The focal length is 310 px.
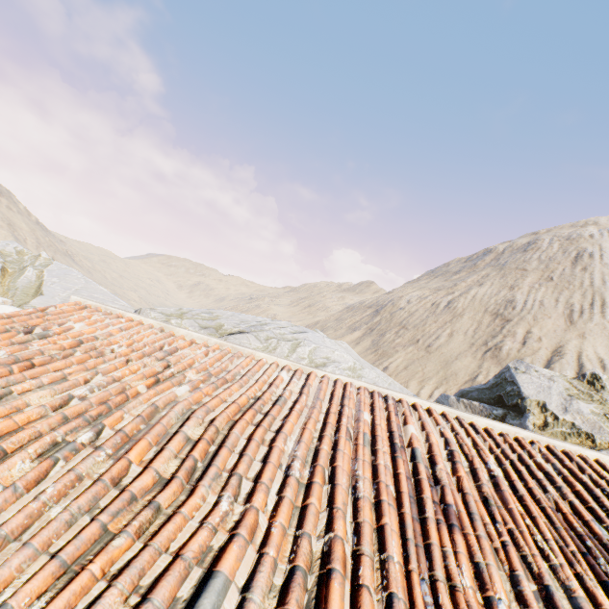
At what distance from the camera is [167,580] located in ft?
5.00

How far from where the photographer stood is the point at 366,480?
2.52 metres

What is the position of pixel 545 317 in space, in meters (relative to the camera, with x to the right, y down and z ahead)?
(29.79, 1.61, 37.96)

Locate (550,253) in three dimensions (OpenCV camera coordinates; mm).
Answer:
(42790, -8751, 53475)

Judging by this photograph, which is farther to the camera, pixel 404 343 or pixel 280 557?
pixel 404 343

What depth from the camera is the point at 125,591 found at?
1465 mm

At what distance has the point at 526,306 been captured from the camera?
40.7m

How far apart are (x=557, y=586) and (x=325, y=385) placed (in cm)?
258

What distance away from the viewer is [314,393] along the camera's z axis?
3867 mm

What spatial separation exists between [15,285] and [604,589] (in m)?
26.0

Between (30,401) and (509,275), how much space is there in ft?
201

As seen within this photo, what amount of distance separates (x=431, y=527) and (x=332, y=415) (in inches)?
54.8

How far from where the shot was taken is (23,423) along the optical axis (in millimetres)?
2348

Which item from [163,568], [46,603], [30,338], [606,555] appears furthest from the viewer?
[30,338]

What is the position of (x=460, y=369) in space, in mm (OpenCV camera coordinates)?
(16905, 7148, 33355)

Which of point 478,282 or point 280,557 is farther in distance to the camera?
point 478,282

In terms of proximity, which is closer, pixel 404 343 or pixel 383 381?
pixel 383 381

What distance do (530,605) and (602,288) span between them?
53769 mm

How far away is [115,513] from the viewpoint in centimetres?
181

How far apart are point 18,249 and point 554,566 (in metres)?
34.5

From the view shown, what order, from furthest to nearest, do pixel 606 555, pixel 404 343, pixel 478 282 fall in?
pixel 478 282 → pixel 404 343 → pixel 606 555

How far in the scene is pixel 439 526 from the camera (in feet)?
7.37

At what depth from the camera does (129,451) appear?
2247 millimetres
